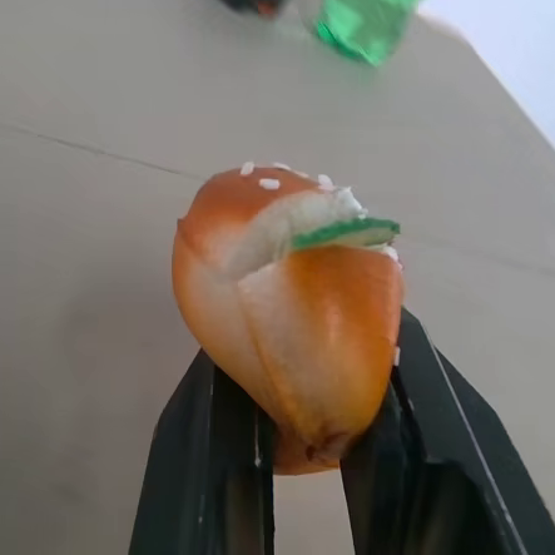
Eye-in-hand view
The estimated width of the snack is three centimetres.
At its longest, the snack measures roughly four centimetres.
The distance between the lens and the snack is six centimetres.
